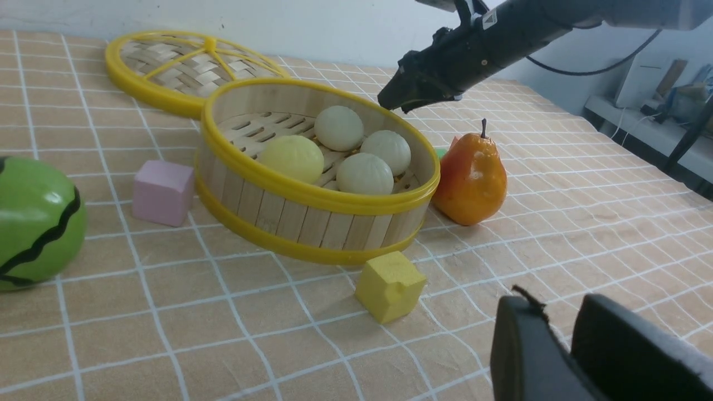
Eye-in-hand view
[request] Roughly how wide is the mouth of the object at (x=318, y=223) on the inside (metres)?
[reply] 0.213 m
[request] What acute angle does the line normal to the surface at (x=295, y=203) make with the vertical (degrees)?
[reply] 86 degrees
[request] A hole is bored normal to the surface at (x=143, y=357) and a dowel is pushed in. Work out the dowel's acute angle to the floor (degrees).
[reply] 90 degrees
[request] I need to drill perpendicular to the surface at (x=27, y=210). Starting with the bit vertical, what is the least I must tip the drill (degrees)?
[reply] 44 degrees
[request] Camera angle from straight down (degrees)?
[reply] 60 degrees
